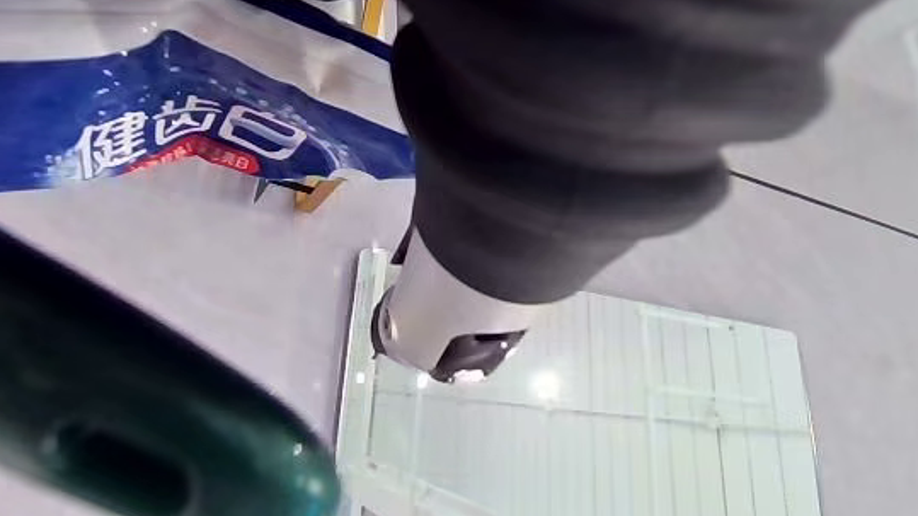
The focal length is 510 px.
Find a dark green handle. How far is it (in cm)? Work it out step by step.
Pixel: (48, 431)
Edges: (9, 469), (112, 294)
Apparent span = sqrt((112 - 9)^2 + (469 - 294)^2) = 203 px
Real span ≈ 2.4 cm
Distance from the camera = focal length * real span / apparent span = 510 * 2.4 / 203 = 6.0 cm
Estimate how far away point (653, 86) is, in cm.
6.6
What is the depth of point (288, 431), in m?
0.086
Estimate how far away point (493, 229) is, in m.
0.094
